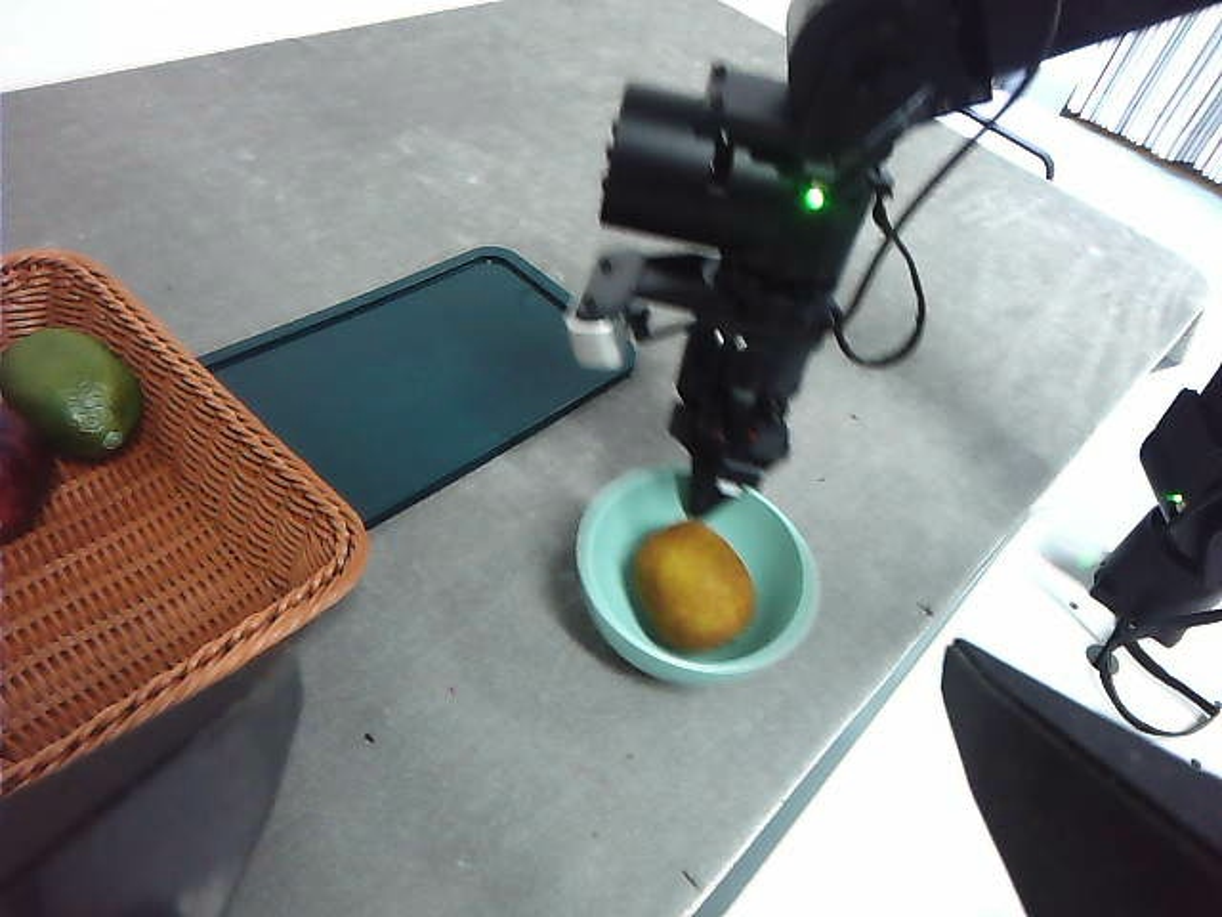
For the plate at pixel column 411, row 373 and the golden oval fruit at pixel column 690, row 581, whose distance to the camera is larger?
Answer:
The more distant is the plate.
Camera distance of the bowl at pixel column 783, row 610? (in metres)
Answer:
I'd estimate 0.444 m.
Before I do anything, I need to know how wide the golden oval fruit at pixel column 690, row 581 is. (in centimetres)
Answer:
6.0 cm wide.
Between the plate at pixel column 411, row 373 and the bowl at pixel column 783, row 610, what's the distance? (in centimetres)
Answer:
Looks like 28.1 cm.
